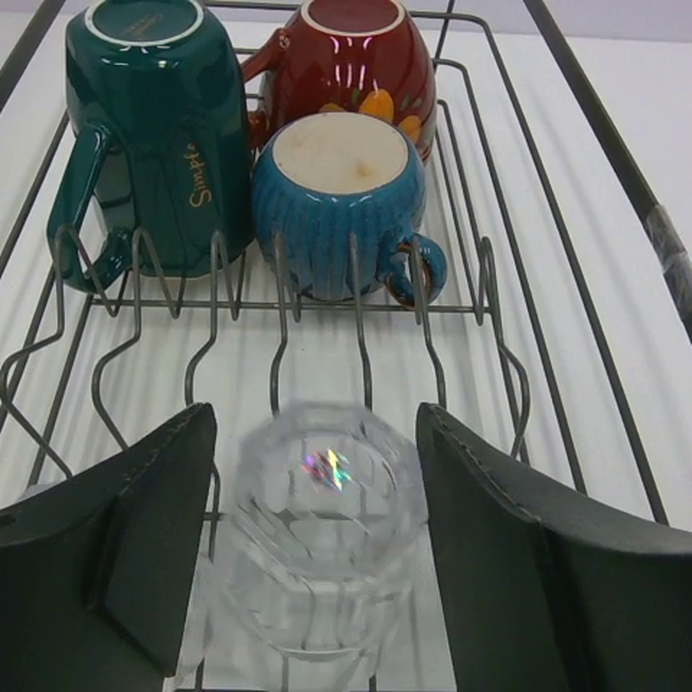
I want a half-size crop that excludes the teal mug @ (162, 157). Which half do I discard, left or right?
left
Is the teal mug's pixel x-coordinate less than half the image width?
yes
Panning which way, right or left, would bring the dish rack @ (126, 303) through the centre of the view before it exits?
left
